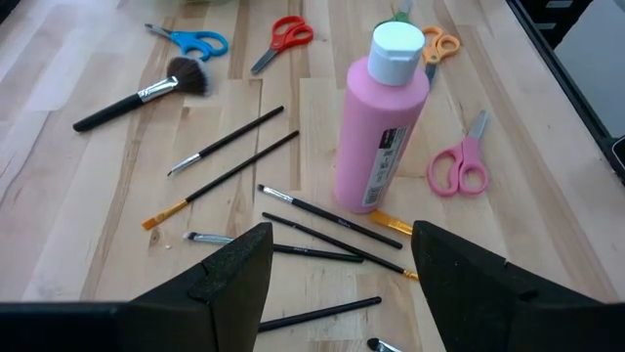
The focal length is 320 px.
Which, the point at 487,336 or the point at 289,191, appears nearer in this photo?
the point at 487,336

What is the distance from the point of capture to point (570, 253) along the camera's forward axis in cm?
27.2

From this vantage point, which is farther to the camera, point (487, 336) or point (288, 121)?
point (288, 121)

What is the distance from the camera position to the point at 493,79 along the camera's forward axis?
1.270 ft

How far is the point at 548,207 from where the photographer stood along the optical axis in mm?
296

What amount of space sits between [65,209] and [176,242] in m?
0.112

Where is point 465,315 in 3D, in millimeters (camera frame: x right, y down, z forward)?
(36, 33, 76)

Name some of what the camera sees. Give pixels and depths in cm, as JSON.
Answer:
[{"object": "stubby black brush", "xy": [125, 105], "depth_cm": 34.5}, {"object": "white cap", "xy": [395, 55], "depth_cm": 16.1}]

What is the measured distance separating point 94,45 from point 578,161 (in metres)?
0.590

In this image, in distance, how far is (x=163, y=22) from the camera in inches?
17.30

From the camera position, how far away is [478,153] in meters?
0.318

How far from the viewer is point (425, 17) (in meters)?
0.456

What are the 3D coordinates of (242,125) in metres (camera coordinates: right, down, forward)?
(-0.079, -0.058, 0.343)

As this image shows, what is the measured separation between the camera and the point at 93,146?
1.065ft

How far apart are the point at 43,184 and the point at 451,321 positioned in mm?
370

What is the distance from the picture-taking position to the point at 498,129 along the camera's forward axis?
1.132 ft

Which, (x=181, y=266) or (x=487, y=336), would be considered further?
(x=181, y=266)

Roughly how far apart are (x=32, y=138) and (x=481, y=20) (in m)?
0.584
